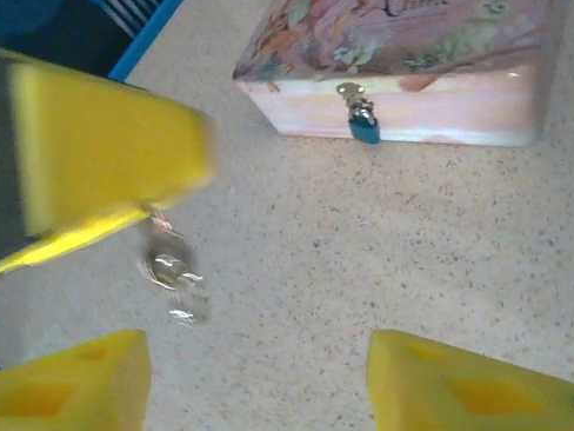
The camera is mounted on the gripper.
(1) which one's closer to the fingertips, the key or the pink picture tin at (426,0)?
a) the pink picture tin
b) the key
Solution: b
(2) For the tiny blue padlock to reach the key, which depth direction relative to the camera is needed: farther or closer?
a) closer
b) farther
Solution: a
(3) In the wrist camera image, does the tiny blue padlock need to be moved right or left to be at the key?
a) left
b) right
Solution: a
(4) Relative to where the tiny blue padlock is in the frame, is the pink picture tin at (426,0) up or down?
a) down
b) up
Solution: b
